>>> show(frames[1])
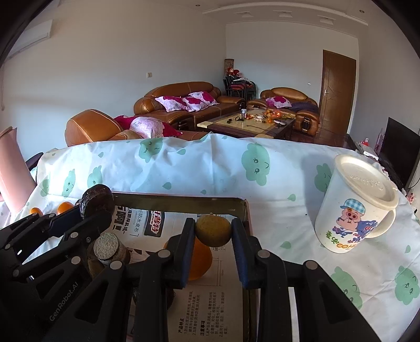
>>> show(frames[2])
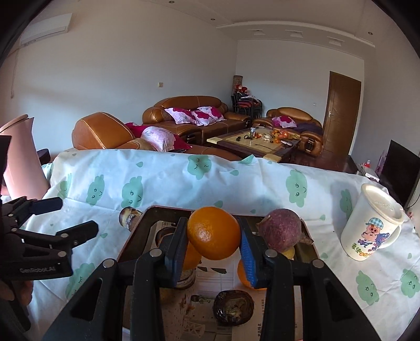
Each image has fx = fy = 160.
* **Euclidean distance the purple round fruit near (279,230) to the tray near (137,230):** 0.5ft.
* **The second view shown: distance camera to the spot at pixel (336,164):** 8.7ft.
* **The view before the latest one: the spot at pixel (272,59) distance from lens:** 9.8ft.
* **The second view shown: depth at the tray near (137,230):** 0.5ft.
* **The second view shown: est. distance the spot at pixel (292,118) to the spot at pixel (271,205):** 12.3ft.
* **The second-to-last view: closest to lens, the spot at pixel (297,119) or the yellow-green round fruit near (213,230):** The yellow-green round fruit near (213,230).
